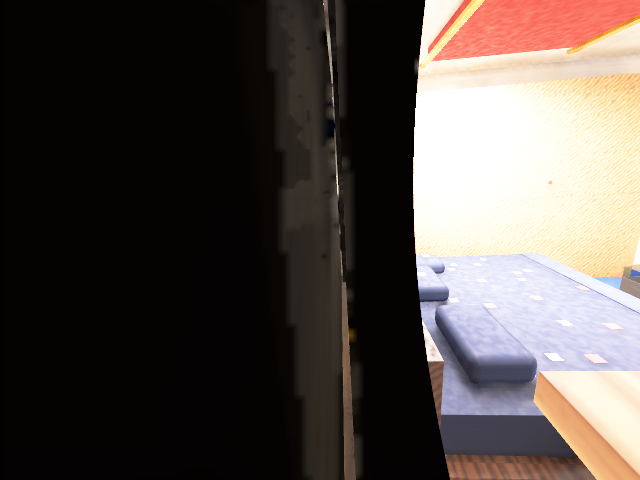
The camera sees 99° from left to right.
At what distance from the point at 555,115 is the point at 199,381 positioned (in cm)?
411.6

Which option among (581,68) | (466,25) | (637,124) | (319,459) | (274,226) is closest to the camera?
(274,226)

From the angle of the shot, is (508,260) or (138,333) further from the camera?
(508,260)

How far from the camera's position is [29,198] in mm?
49

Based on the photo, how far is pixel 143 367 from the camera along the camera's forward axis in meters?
0.074

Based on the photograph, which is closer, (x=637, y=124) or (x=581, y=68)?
(x=637, y=124)

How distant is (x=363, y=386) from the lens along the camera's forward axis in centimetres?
10.4

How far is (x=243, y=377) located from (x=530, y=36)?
305.5 cm

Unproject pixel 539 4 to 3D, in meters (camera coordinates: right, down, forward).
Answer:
(1.326, -1.423, 1.655)

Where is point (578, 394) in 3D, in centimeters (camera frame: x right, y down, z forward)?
(24.0, 14.4, 25.5)

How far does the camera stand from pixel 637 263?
3.752 meters

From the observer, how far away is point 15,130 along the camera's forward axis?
47mm

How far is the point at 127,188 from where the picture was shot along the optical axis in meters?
0.071

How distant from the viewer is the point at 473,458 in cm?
128.3

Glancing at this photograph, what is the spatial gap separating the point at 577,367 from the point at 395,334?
2.087 meters

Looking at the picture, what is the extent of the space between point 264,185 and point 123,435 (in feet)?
0.519

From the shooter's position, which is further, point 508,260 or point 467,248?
point 467,248

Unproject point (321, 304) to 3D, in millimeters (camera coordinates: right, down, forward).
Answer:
(3, 142, 603)

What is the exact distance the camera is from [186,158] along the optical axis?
0.325ft

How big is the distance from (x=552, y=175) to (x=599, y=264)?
4.321 feet

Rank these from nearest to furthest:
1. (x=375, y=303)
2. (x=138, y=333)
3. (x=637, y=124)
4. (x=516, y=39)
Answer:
(x=375, y=303), (x=138, y=333), (x=516, y=39), (x=637, y=124)

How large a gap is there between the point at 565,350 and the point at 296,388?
201.1 centimetres

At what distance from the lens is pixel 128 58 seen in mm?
73
